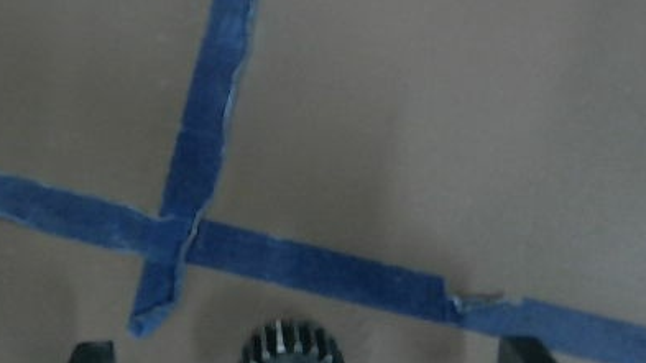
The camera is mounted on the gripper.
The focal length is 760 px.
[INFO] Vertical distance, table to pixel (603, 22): 0.000 m
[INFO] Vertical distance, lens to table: 0.146 m
